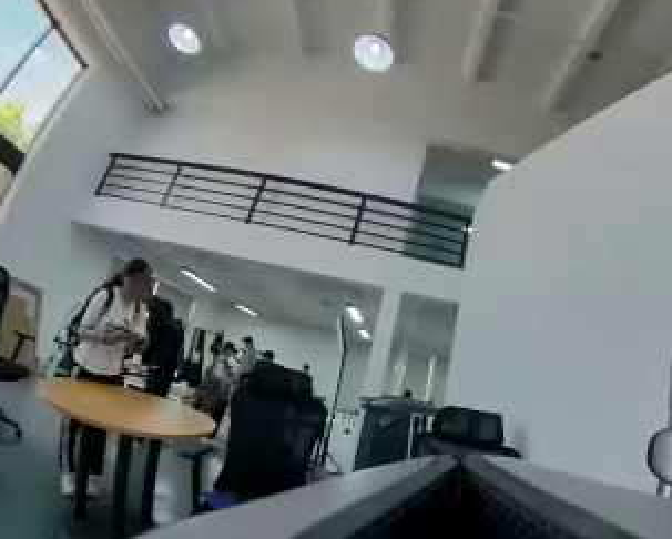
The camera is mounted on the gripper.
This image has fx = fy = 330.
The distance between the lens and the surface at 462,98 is 5.35 m.
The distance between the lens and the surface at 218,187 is 5.41 m.
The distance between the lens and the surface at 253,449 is 1.75 m.
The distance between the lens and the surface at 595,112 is 4.59 m.
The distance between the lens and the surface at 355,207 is 4.95 m.
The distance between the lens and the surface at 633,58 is 3.39 m.
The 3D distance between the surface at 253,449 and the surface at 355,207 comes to 3.78 m.
